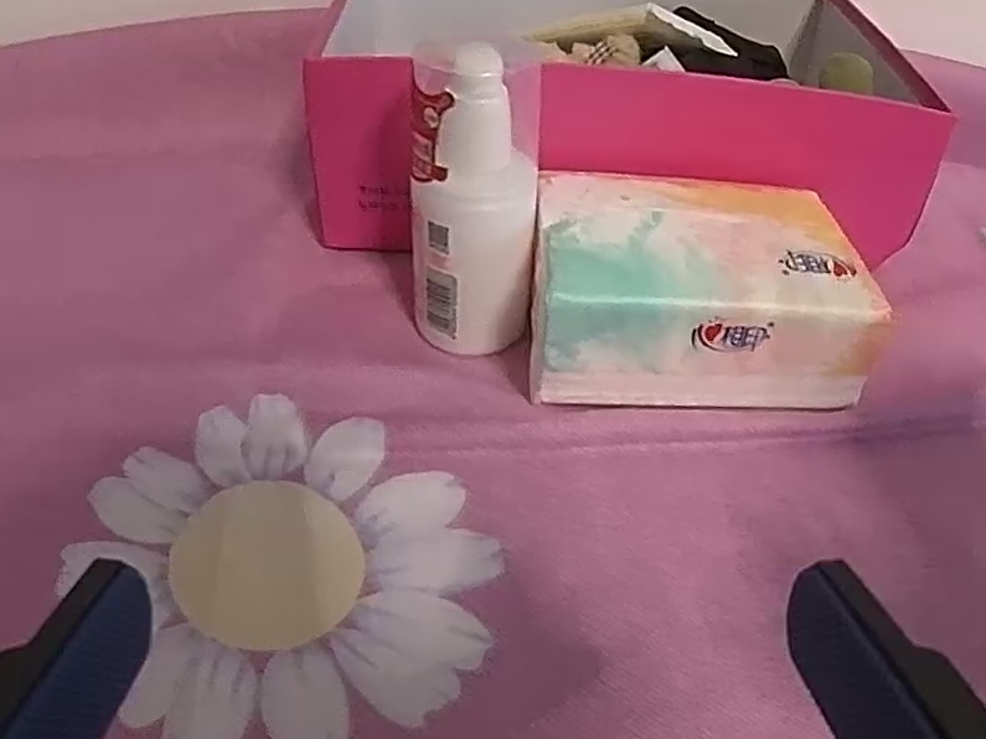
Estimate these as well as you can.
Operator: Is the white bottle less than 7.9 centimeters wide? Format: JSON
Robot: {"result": true}
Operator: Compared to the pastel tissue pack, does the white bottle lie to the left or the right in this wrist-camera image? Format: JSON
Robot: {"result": "left"}
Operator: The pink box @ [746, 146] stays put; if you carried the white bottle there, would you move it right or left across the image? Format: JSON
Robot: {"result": "right"}
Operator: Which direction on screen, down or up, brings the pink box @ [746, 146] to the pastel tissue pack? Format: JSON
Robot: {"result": "down"}
